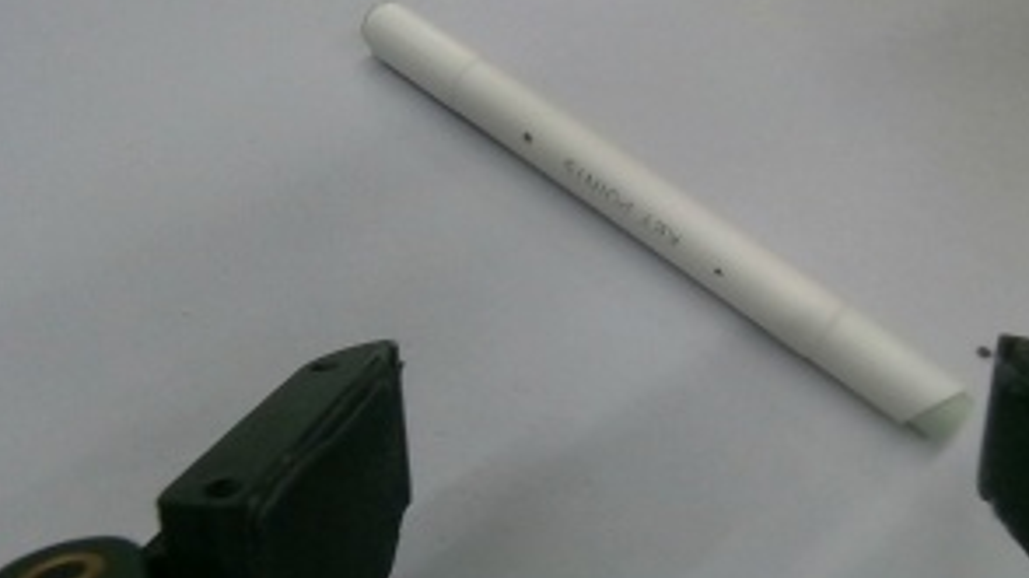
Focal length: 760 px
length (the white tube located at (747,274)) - 14.5 centimeters
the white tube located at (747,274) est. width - 1.2 centimeters
